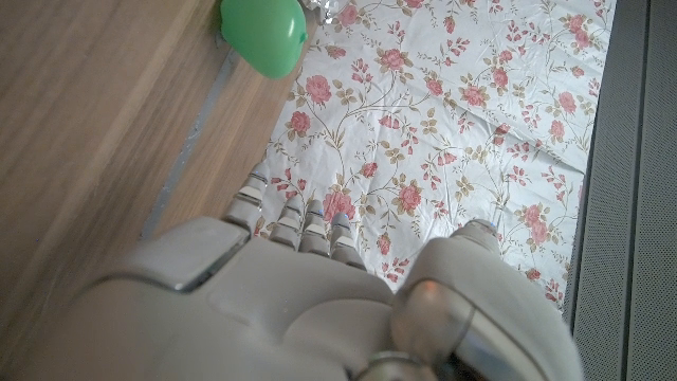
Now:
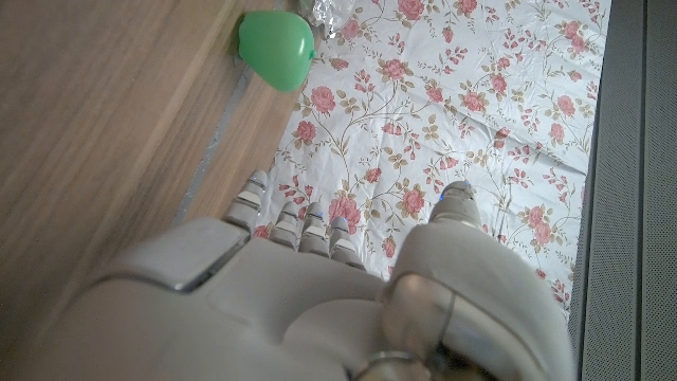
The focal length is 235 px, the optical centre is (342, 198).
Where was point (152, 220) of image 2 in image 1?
[121, 218]
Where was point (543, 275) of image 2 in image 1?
[537, 274]
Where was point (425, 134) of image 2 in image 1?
[424, 129]
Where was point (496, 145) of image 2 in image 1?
[496, 141]
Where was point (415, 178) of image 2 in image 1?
[411, 173]
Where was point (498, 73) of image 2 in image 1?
[500, 67]
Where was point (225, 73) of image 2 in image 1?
[206, 55]
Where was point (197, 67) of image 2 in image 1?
[170, 46]
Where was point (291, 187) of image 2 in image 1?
[283, 181]
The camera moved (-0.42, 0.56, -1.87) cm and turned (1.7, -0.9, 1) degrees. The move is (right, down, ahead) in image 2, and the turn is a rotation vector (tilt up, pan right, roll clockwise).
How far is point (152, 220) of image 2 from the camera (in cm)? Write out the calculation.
Same point in image 1: (121, 218)
Lens distortion: small
Without the rotation = (121, 218) rotated by (-1.7, 0.9, -1) degrees = (128, 228)
Disparity in x = 128 − 152 = -24 px
Pixels from centre = 128 − 342 = -214 px
Depth = (focal length × move right − pixels from centre × move ahead) ÷ disparity = (235 × (-0.42) − (-214) × (-1.87)) ÷ (-24) = (-98.7 − 400.18) ÷ (-24) = -498.88 ÷ (-24) = 20.8 cm
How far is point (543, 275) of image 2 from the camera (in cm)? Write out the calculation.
Same point in image 1: (537, 274)
Lens distortion: small
Without the rotation = (537, 274) rotated by (-1.7, 0.9, -1) degrees = (547, 279)
Disparity in x = 547 − 543 = 4 px, too small to triangulate
Depth by eye ≈ 63.2 cm
